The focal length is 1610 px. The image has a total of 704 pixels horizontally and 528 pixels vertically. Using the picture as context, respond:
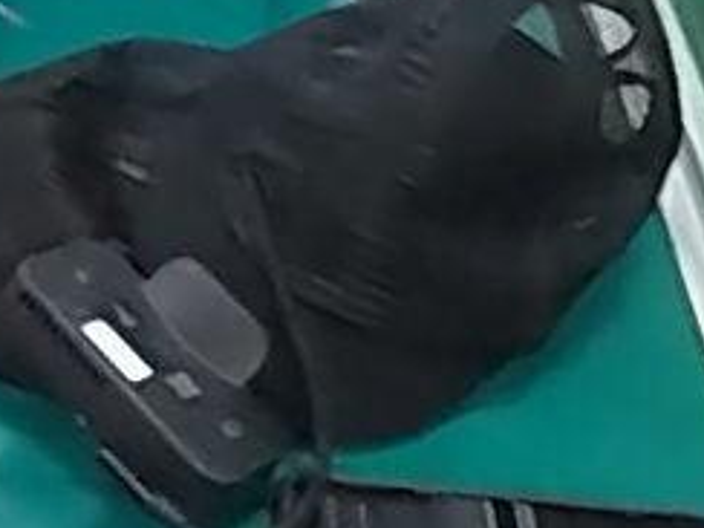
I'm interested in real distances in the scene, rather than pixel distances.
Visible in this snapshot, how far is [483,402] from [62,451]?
0.502 ft

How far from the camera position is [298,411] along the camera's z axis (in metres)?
0.552

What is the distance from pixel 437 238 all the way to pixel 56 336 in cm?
13.3

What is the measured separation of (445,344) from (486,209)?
1.95 inches

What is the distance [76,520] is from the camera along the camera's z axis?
530 mm

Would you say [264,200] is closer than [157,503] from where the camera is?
No

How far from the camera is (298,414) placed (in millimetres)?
552

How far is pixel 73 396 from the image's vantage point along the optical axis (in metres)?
0.525

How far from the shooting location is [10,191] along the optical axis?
1.921ft

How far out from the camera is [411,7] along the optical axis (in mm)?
564

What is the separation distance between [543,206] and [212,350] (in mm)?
125

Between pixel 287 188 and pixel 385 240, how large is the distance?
3.9 cm

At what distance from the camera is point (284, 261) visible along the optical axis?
0.552 metres

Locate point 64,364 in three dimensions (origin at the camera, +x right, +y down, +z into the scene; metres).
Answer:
(-0.094, 0.033, 0.524)

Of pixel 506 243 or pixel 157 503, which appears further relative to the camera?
pixel 506 243

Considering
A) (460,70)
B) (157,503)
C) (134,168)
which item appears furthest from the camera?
(134,168)

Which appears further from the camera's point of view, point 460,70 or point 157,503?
point 460,70

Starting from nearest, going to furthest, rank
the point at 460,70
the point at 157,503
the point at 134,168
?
the point at 157,503 → the point at 460,70 → the point at 134,168

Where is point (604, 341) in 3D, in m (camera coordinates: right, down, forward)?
(0.094, 0.029, 0.618)

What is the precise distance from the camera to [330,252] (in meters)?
0.550

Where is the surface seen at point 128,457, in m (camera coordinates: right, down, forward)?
(-0.071, 0.062, 0.511)

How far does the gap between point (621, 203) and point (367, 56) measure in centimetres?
11.0

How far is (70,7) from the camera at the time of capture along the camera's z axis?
0.831 m
